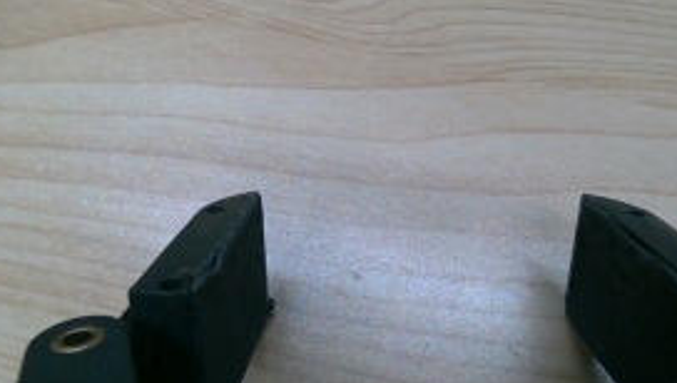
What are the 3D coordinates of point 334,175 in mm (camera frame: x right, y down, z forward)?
(-1, -4, 123)

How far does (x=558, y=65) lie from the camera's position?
0.137 meters

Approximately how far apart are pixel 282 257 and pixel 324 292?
0.039ft

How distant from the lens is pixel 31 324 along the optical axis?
0.108 m

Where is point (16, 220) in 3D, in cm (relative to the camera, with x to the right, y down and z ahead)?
(-6.9, 0.6, 12.1)

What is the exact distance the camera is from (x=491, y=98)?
13.2 centimetres

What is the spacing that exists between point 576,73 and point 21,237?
5.30 inches

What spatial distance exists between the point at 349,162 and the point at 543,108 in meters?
0.050

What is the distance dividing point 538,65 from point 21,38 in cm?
13.6

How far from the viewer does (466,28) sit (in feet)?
0.476

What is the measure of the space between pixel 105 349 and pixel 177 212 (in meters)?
0.058

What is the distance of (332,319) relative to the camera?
0.105 metres

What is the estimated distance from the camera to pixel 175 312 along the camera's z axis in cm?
6.6

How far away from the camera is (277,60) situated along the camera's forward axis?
142 mm

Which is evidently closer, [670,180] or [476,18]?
[670,180]

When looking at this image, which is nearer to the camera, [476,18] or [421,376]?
[421,376]

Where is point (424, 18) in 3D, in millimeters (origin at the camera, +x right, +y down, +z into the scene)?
(24, -47, 148)

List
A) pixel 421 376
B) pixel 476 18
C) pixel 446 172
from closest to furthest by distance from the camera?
1. pixel 421 376
2. pixel 446 172
3. pixel 476 18

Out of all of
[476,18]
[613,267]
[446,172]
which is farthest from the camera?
[476,18]

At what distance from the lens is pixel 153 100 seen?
0.137 metres

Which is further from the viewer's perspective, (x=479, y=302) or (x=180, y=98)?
(x=180, y=98)

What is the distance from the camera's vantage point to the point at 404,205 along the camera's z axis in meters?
0.118
